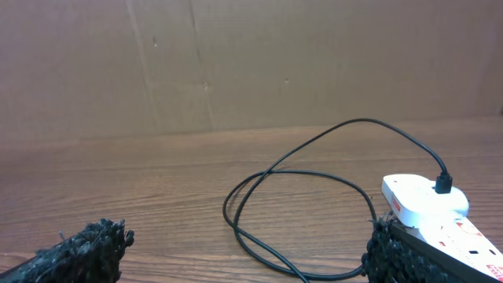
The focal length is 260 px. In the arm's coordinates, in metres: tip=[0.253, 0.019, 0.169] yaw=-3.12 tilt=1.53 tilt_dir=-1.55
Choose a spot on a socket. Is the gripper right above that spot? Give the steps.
Socket: pixel (416, 200)
Spot straight below the gripper: below the picture
Offset right in the picture ≈ 0.173 m
Offset up in the picture ≈ 0.153 m
Picture right, in the arm's axes = (cos(yaw), sin(yaw)) = (cos(-3.12), sin(-3.12)) = (-1.000, -0.022)
Picture up, in the arm's axes = (-sin(yaw), cos(yaw)) = (0.022, -1.000)
Move = offset right * picture right + offset up * picture up = 0.173 * (-1.000, -0.022) + 0.153 * (0.022, -1.000) = (-0.170, -0.157) m
Target = tip + move = (0.253, 0.019) + (-0.170, -0.157) = (0.083, -0.138) m
Length of the move = sqrt((-0.170)^2 + (-0.157)^2) = 0.231 m
Lined up (within 0.02 m)? 0.231 >= 0.02, so no
